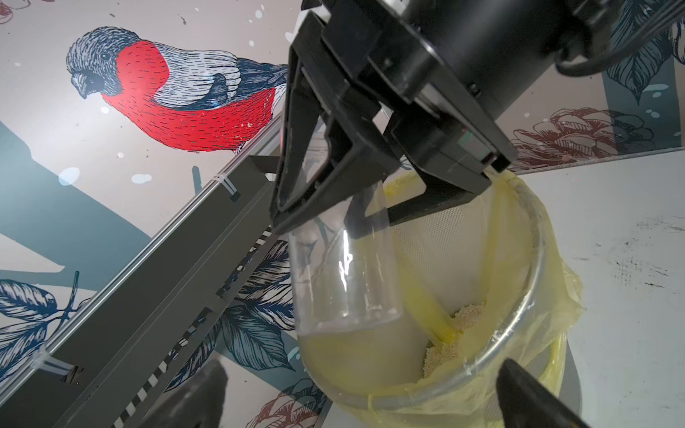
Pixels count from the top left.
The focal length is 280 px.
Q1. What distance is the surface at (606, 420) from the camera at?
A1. Around 11.8 inches

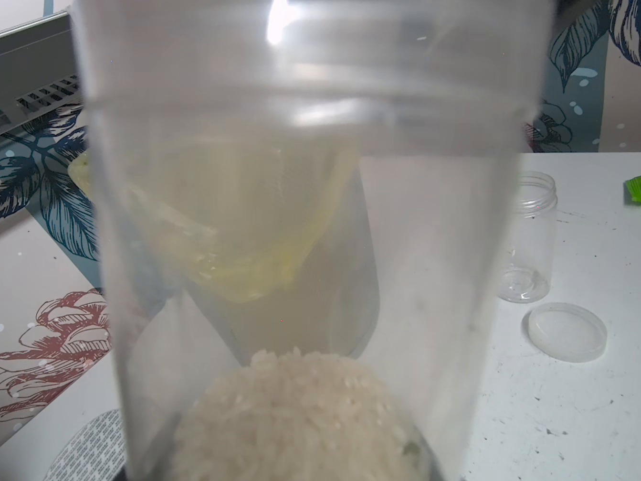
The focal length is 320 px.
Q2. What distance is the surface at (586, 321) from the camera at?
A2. Around 13.1 inches

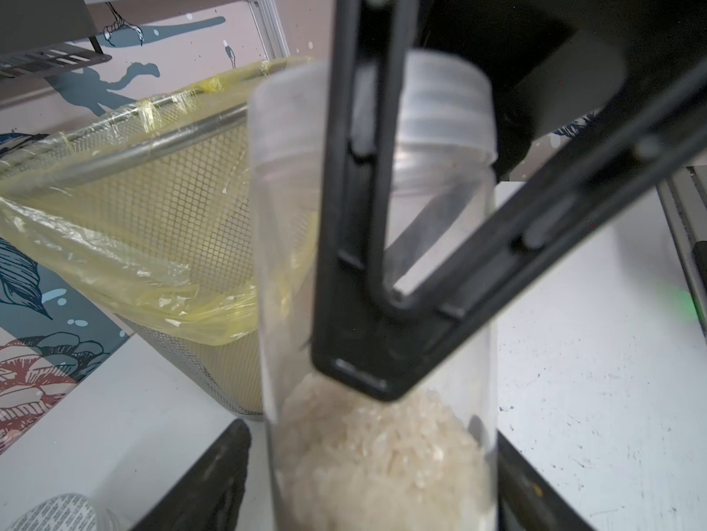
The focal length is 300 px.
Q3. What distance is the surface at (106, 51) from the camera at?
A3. Around 18.1 inches

